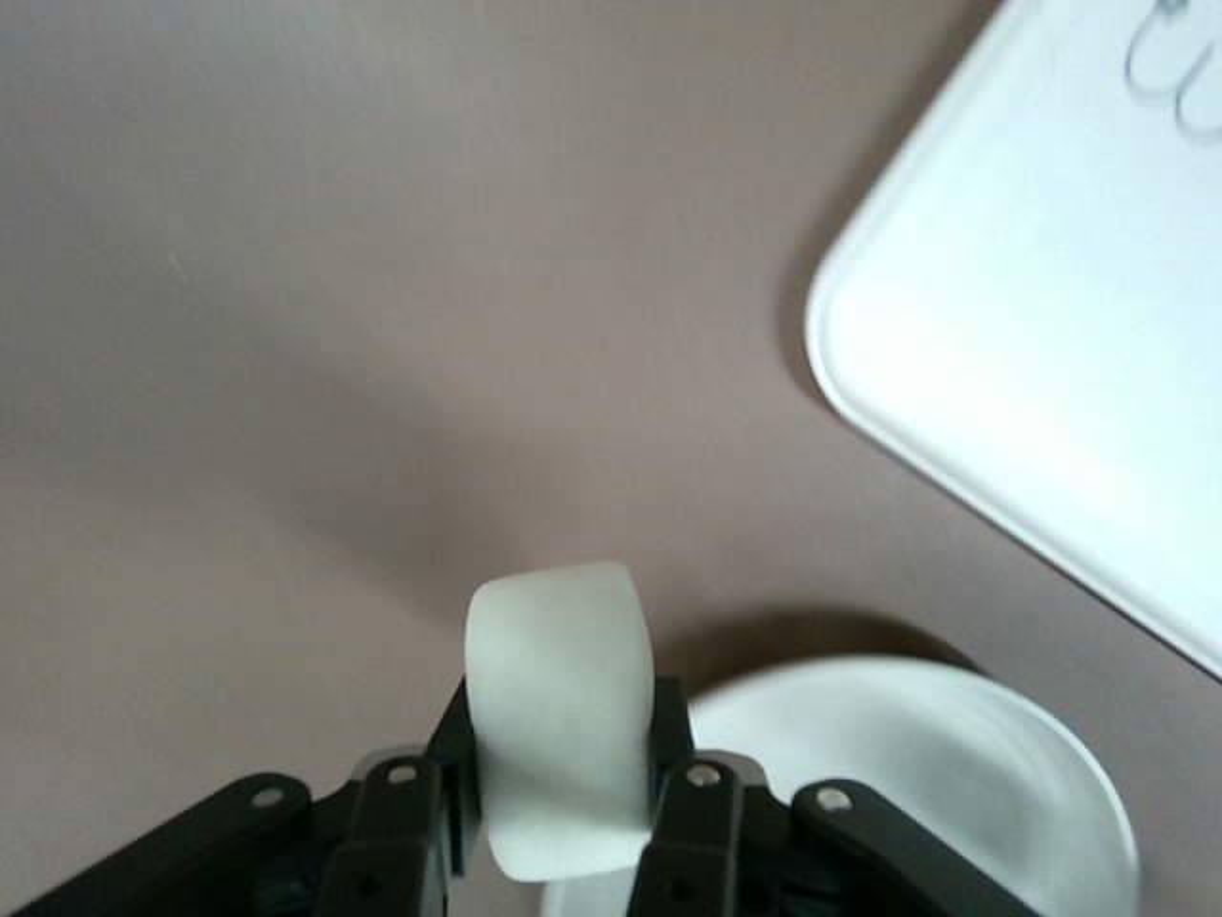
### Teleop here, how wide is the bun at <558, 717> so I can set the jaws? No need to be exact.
3 cm

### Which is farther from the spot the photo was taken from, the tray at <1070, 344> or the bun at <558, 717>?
The tray

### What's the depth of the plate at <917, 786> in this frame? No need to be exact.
25 cm

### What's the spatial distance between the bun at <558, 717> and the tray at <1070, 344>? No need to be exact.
18 cm

